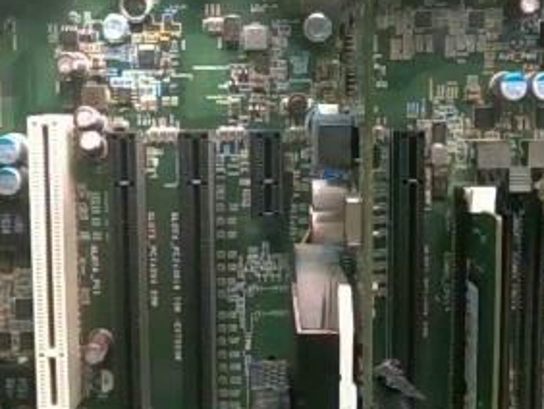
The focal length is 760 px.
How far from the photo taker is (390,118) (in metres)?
0.223

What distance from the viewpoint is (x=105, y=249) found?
228 mm

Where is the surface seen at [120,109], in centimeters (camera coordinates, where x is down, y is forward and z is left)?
(-2.8, 22.2, 4.4)

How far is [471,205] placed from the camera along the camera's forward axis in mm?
208

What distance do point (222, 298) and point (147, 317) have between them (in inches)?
0.91

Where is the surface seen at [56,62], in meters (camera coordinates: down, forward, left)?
(-0.041, 0.220, 0.062)

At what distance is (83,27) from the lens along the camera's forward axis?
21.9 cm

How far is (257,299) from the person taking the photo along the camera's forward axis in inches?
9.07

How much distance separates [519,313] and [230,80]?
111 mm

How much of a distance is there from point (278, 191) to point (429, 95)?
0.053 meters

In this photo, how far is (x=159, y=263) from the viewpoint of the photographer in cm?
22.8

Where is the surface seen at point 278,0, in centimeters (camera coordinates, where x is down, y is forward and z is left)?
(-5.9, 21.8, -0.2)

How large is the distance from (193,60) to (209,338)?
8.2 cm

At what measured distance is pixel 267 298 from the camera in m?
0.230

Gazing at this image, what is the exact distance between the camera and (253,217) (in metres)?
0.226

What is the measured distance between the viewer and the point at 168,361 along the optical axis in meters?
0.232

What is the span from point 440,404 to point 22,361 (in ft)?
0.414
